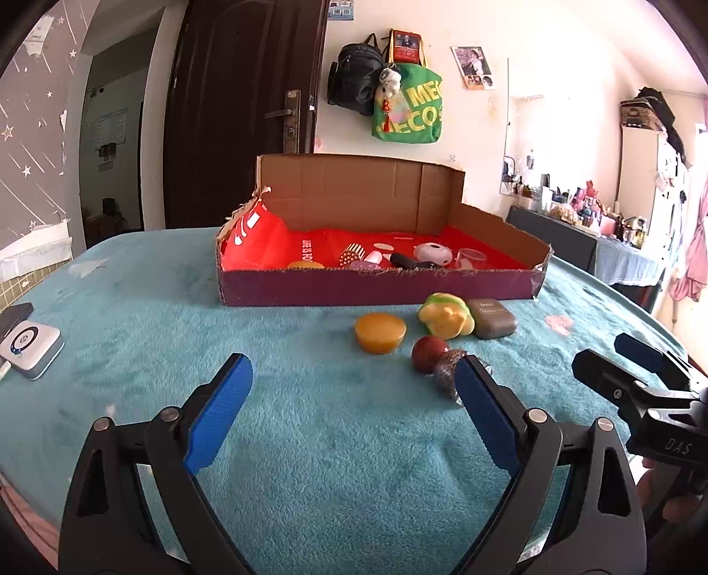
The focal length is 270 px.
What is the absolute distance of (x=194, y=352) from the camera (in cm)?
16.8

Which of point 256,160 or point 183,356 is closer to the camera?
point 183,356

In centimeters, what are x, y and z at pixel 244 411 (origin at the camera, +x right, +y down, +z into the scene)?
(-5.9, 7.2, 13.1)

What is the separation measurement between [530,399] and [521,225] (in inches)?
56.70

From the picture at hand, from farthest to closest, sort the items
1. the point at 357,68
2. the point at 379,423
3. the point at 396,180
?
the point at 357,68 > the point at 396,180 > the point at 379,423

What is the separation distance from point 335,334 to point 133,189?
163.63 inches

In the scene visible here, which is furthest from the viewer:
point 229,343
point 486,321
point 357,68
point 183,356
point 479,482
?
point 357,68

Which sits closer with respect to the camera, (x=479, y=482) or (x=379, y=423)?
(x=479, y=482)

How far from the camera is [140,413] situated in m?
0.109

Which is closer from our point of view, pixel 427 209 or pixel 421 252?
pixel 421 252

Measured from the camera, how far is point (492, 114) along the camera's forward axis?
3.736ft

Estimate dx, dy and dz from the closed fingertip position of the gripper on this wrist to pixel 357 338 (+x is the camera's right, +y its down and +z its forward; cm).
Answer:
(0.4, 0.5, 6.1)

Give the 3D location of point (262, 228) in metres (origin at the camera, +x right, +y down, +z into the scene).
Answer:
(-0.124, -0.075, 0.364)

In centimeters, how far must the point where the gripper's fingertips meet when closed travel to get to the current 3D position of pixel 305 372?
5.2

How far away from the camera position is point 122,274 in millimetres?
268

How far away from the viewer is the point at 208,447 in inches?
2.59

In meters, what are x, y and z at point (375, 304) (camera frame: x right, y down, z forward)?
(0.022, 0.021, 0.253)

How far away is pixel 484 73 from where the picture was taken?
3.384 ft

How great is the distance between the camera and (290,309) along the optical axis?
0.236 metres

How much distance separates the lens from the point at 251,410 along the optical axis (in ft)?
0.434

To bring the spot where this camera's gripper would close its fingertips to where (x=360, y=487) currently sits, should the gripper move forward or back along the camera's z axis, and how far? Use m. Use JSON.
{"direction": "back", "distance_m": 0.034}

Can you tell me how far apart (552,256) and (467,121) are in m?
1.055

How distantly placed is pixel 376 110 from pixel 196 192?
2.899ft

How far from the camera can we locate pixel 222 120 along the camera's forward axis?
2.951ft

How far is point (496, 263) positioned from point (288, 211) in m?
0.341

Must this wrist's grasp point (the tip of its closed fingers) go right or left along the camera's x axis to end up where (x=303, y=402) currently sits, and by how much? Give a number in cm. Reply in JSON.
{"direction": "left", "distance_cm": 2.7}

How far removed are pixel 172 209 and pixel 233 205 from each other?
1.347 ft
